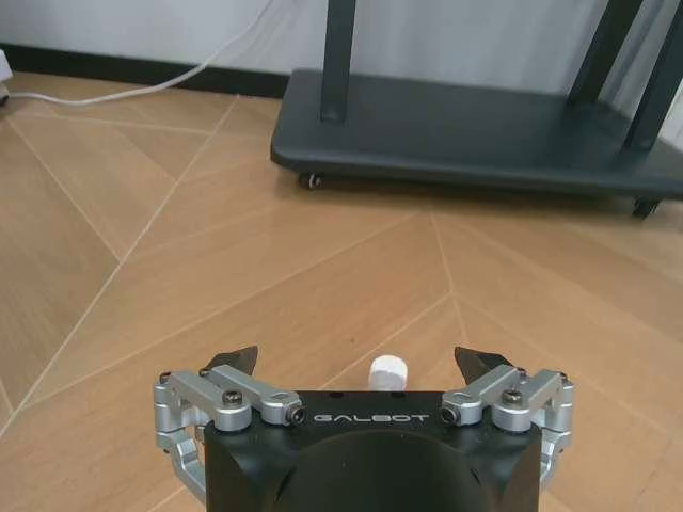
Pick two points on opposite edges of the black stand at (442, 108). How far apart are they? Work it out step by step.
True size ~ 63.7 cm
Edges: (282, 108), (668, 108)
Apparent size = 668 - 282 = 386 px
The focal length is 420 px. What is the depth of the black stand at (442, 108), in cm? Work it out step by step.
Distance = focal length * true size / apparent size = 420 * 63.7 / 386 = 69.3 cm
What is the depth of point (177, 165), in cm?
70.0
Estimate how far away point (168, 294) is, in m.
0.462
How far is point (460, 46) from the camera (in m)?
0.920
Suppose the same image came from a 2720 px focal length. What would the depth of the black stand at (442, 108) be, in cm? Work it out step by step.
Distance = focal length * true size / apparent size = 2720 * 63.7 / 386 = 448.9 cm
